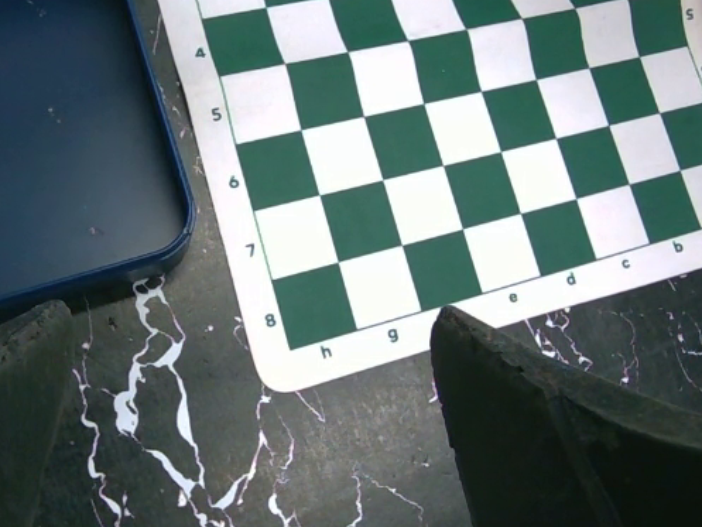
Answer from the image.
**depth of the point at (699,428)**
About 3.3 in.

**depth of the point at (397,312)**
About 13.1 in.

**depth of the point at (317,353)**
About 12.4 in.

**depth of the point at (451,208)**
About 13.7 in.

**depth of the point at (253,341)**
About 12.1 in.

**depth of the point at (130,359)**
About 11.4 in.

